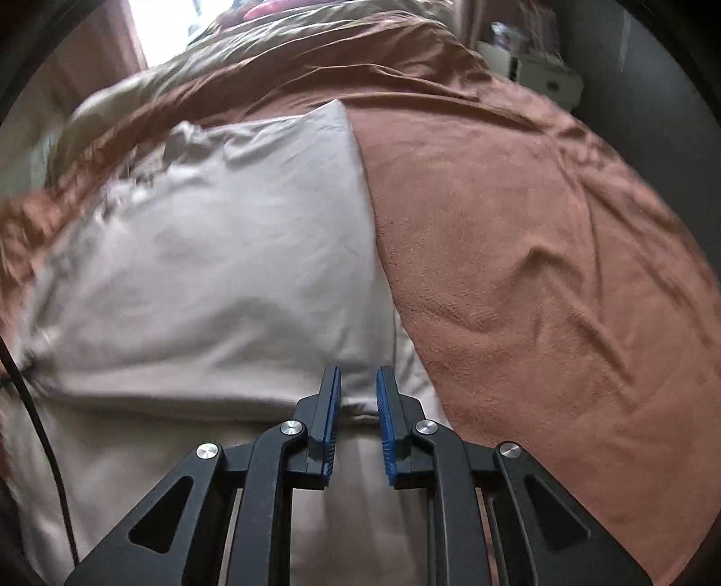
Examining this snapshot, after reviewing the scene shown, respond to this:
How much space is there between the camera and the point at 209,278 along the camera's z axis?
17.1 cm

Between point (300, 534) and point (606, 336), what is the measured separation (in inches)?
8.05

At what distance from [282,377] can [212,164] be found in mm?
277

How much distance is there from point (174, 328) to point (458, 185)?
231mm

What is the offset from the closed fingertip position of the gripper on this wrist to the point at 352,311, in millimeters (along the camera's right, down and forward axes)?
(-5, -35, 17)

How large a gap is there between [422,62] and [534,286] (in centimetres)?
44.6

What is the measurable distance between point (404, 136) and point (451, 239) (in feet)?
0.500

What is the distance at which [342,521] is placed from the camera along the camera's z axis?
9.8 centimetres

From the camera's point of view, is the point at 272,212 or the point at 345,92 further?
the point at 345,92

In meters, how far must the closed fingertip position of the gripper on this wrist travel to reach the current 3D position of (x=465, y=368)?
0.055

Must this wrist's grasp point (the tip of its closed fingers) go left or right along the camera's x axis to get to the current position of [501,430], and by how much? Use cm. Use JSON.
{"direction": "right", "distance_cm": 6.9}

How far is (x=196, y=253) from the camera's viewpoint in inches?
7.42

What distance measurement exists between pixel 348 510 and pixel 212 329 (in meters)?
0.117

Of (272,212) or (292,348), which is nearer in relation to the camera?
(292,348)

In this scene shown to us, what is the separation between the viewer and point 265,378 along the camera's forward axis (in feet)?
0.429

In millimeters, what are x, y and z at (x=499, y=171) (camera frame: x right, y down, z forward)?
(127, -125, 222)

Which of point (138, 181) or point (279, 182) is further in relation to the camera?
point (138, 181)

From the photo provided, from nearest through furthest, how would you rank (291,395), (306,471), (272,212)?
(306,471) → (291,395) → (272,212)

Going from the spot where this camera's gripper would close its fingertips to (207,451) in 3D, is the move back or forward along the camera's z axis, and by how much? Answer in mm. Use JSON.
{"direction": "back", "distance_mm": 63}

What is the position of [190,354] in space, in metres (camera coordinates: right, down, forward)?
(-0.094, 0.025, 0.142)

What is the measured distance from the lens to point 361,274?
157 mm

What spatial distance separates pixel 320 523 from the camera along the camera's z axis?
0.098 m

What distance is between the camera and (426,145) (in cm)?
25.0

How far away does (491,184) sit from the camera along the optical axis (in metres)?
0.213

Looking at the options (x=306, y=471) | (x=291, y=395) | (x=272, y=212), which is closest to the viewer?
(x=306, y=471)

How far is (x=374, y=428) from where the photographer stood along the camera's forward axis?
0.120 m

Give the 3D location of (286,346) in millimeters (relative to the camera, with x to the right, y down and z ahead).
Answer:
(-36, 18, 142)
